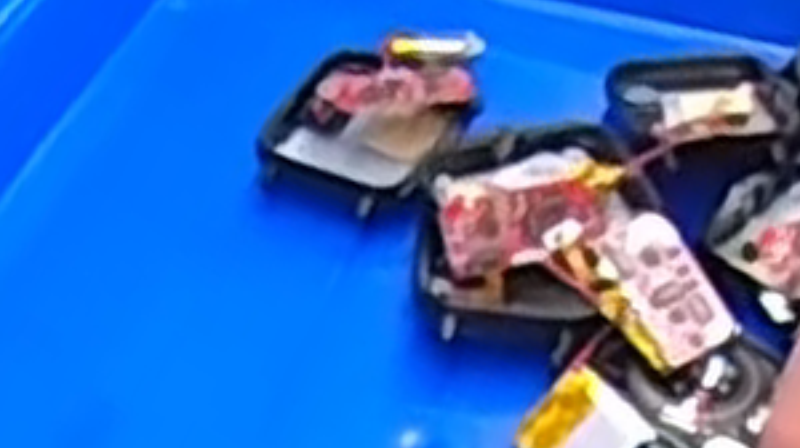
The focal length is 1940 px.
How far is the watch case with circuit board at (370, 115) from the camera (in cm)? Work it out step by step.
Edge pixels: (265, 177), (482, 42)
Actual size ~ 5.6 cm
Size in pixels = sqrt((482 - 265)**2 + (177 - 42)**2) = 256 px
Distance = focal length * actual size / size in pixels = 1940 * 5.6 / 256 = 42.4 cm
